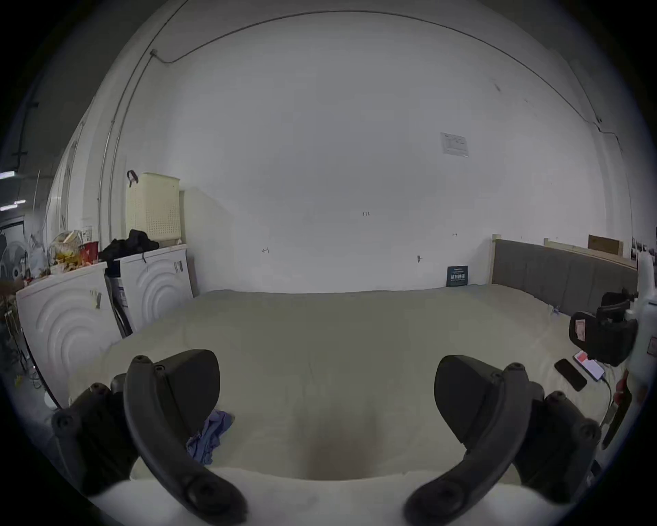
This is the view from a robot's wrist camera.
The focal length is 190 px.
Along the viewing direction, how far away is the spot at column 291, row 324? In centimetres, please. 75.3
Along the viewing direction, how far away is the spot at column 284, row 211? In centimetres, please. 115.0
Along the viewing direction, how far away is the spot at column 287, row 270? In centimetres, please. 121.4
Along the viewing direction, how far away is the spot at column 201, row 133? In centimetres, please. 107.4
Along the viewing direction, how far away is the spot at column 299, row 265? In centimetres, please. 120.2
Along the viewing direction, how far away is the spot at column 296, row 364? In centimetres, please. 50.3
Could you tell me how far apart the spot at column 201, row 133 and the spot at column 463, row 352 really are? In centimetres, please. 201.0
